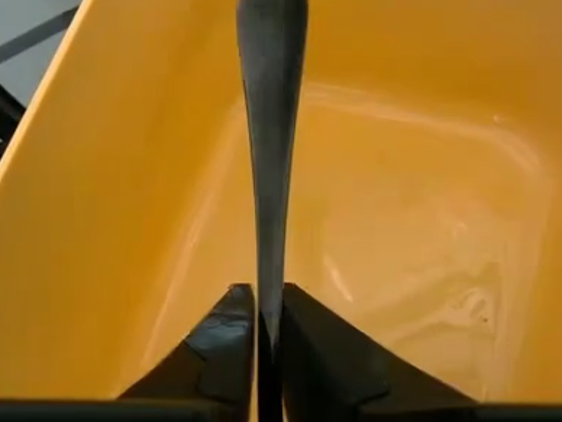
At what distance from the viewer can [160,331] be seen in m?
0.164

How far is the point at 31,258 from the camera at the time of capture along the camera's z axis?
12.0 centimetres

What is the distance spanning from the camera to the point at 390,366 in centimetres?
6.9

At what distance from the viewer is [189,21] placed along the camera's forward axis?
0.156 m

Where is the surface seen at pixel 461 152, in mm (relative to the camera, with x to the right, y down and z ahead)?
(62, -20, 175)

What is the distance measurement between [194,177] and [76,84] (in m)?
0.065

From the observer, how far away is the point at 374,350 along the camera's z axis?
0.243 feet

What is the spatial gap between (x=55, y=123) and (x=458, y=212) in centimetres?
13.1

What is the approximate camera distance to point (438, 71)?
0.170m

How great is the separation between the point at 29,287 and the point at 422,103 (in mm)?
147

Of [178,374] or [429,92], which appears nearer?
[178,374]

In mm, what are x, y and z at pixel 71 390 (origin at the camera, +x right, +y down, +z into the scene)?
(-67, 58, 141)

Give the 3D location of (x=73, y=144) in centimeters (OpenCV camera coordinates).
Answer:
(-5.9, -1.9, 12.6)

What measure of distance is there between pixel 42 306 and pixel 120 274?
0.032 metres

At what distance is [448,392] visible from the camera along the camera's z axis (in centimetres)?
6.3

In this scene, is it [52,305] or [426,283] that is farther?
[426,283]

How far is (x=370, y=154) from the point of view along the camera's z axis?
17.9cm

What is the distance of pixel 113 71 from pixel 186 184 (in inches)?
2.11

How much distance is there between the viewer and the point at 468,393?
0.147m

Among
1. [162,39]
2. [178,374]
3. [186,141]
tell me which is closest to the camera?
[178,374]

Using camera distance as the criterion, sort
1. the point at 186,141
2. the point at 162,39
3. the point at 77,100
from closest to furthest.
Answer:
the point at 77,100 < the point at 162,39 < the point at 186,141

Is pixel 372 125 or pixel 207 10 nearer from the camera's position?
pixel 207 10

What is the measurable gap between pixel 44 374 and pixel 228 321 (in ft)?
0.271
